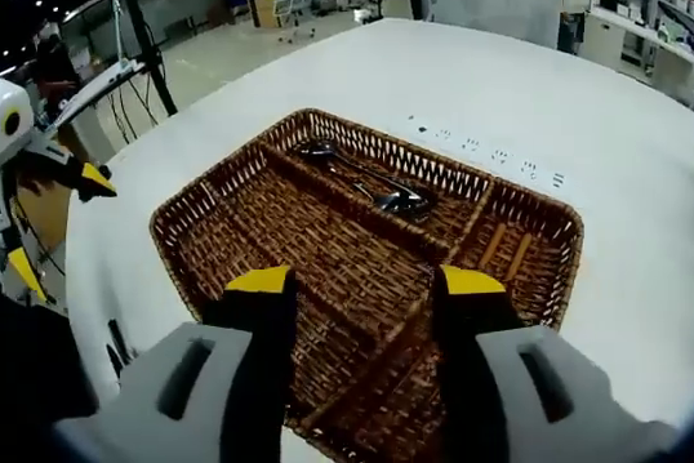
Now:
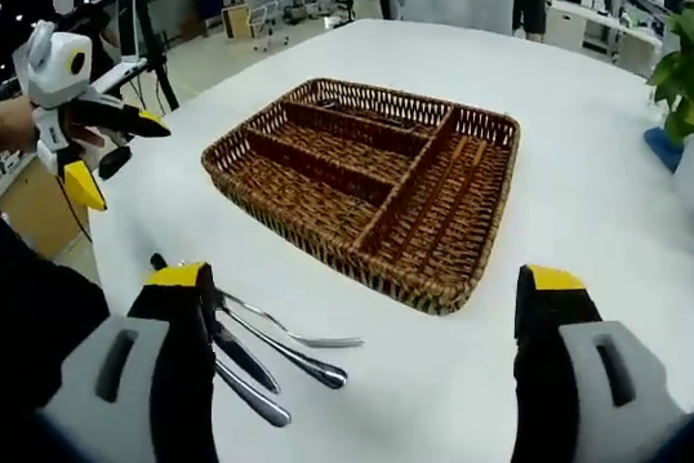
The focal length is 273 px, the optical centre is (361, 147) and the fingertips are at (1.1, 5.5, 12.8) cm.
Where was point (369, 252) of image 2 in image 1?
[341, 410]
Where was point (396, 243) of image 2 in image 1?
[376, 395]
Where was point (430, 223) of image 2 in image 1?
[426, 372]
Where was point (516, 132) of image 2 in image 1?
[576, 228]
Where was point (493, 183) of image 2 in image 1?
[532, 309]
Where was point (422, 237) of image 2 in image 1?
[411, 391]
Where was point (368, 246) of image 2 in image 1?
[340, 407]
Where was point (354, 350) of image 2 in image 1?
out of view
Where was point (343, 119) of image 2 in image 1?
[330, 189]
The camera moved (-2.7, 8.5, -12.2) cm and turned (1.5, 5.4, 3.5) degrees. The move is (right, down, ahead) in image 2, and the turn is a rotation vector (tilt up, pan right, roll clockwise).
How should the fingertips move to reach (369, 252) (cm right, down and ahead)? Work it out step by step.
Match in image 1: (341, 410)
Lens distortion: too large to triangulate
Depth by eye ≈ 22.6 cm
Right of the camera ≈ 0.7 cm
Down from the camera ≈ 9.2 cm
Offset = (right, down, depth) − fingertips = (0.7, 9.2, 22.6) − (1.1, 5.5, 12.8) = (-0.4, 3.7, 9.8) cm
Between the fingers? no
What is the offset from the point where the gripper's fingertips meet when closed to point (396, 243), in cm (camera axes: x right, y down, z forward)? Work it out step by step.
Match in image 1: (376, 395)
Lens distortion: too large to triangulate
Depth by eye ≈ 25.0 cm
Right of the camera ≈ 3.4 cm
Down from the camera ≈ 9.3 cm
Offset = (right, down, depth) − fingertips = (3.4, 9.3, 25.0) − (1.1, 5.5, 12.8) = (2.3, 3.8, 12.2) cm
Between the fingers? no
